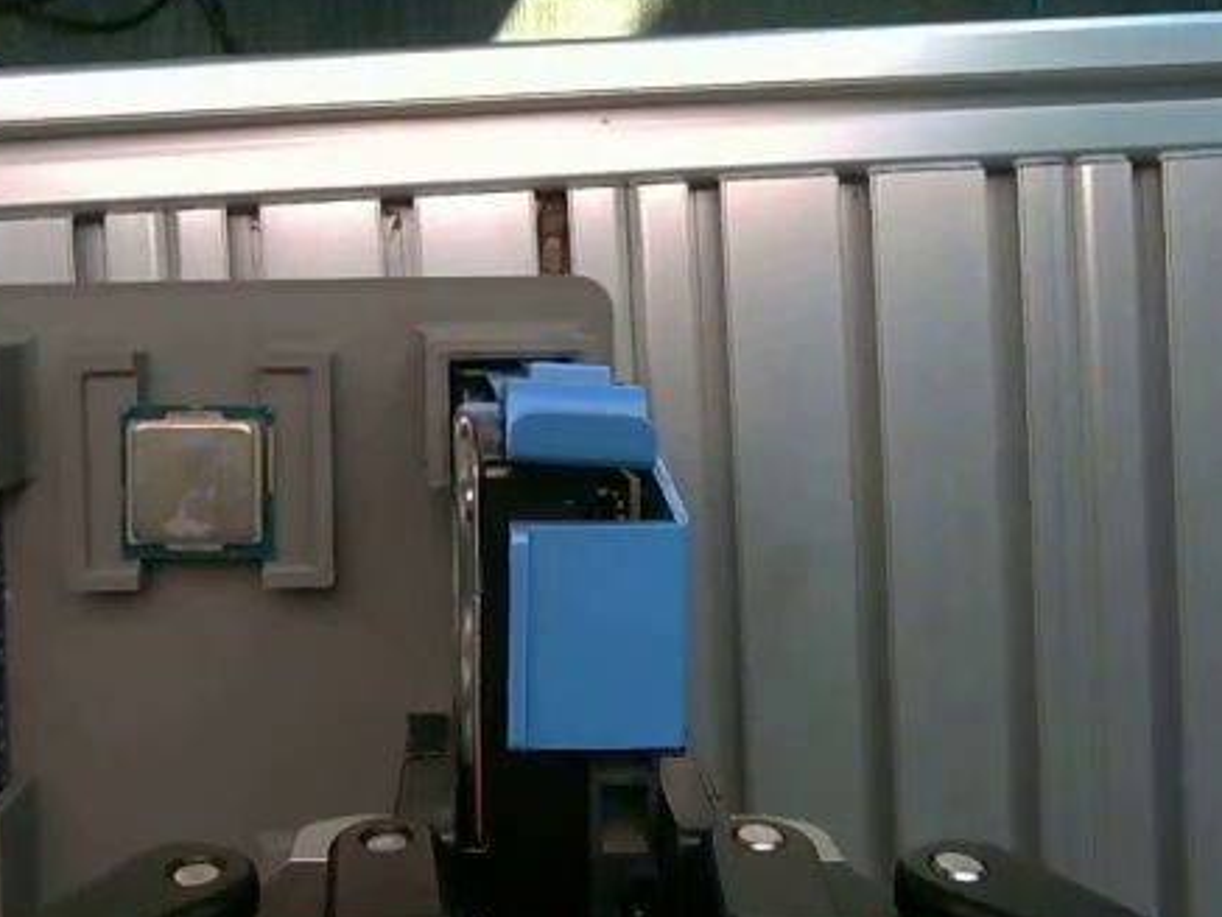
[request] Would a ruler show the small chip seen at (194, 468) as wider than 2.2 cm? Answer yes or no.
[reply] Yes.
